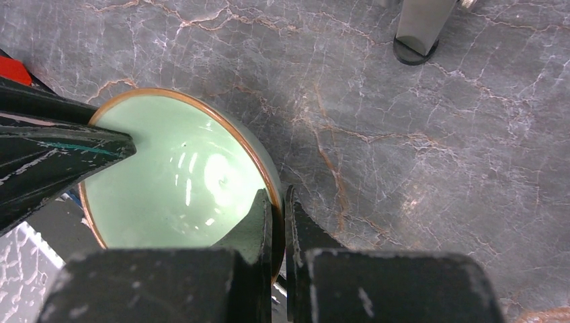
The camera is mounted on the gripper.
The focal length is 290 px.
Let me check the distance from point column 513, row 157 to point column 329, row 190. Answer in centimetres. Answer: Around 10.0cm.
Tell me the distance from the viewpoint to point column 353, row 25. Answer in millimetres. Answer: It's about 175mm away.
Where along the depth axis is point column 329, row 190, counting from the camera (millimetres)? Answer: About 183mm.
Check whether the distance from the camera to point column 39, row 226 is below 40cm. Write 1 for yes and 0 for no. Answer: 1
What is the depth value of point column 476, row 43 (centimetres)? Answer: Depth: 15.5cm.
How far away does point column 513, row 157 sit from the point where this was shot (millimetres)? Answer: Close to 151mm.
